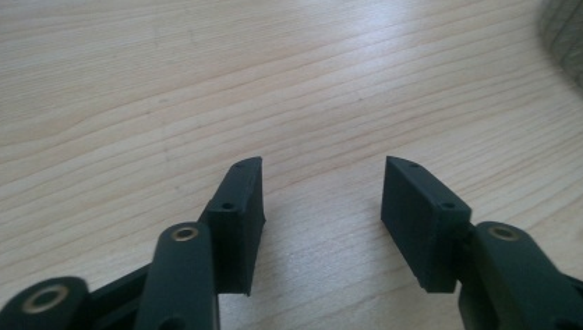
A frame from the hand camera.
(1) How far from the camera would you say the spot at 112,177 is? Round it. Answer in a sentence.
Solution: The camera's distance to the spot at 112,177 comes out to 13cm.
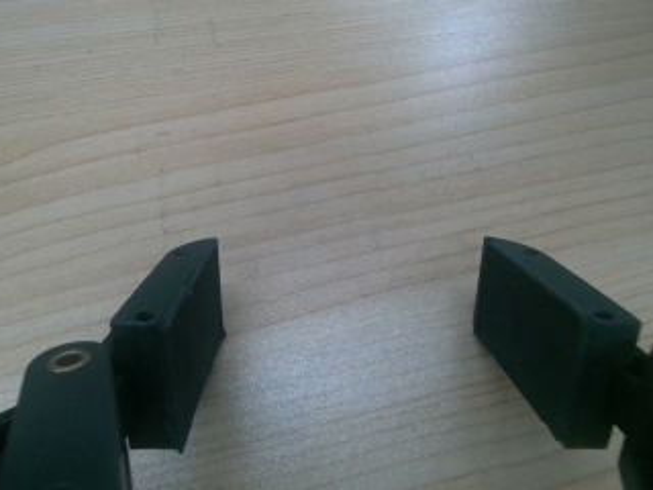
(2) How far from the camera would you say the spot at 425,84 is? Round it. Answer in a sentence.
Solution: The camera's distance to the spot at 425,84 comes out to 16cm.
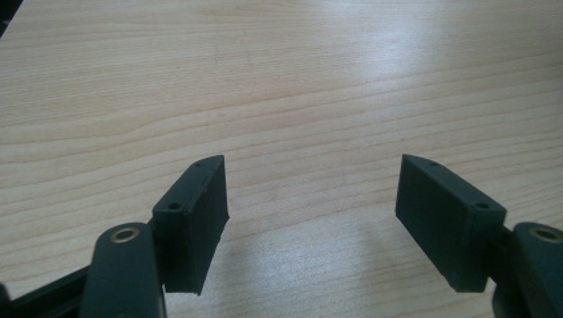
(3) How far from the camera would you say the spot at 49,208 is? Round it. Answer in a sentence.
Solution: The camera's distance to the spot at 49,208 comes out to 13cm.
